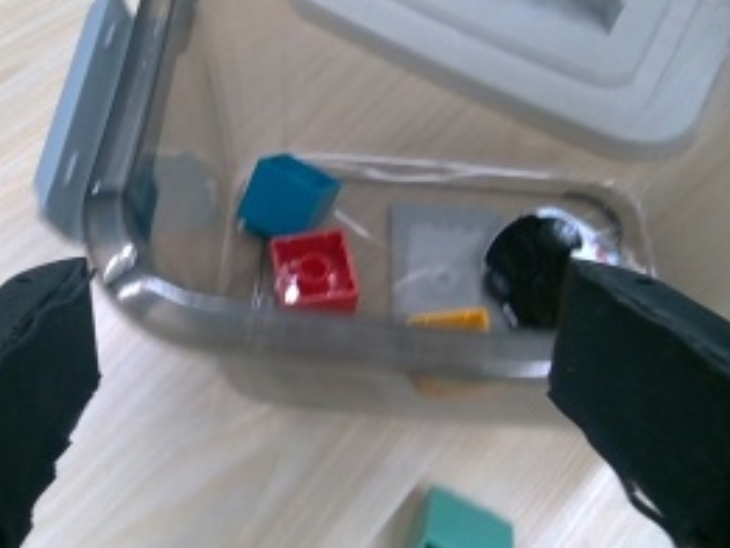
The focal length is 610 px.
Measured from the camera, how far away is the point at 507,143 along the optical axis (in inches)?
12.87

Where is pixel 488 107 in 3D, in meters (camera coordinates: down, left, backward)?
(-0.089, -0.064, -0.336)

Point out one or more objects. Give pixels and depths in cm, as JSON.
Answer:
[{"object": "red brick", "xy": [317, 269], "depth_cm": 25.7}, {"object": "blue brick", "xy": [289, 194], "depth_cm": 26.0}]

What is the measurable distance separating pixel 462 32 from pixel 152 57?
0.228 meters

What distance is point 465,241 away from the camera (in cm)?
29.5

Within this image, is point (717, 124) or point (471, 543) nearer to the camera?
point (471, 543)

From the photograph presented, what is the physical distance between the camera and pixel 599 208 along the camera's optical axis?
315mm

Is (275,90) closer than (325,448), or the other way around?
(325,448)

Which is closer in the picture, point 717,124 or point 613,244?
point 613,244

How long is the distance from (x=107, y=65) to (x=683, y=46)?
0.316m

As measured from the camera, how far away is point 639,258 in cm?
30.6

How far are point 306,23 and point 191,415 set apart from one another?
232 mm

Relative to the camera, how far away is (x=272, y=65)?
0.332m

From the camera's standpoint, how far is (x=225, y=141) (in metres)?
0.262

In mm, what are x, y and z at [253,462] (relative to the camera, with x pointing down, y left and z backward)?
(75, 45, -240)

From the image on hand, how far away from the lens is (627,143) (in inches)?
12.79

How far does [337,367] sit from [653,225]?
23.6cm

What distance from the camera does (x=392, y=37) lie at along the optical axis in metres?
0.341
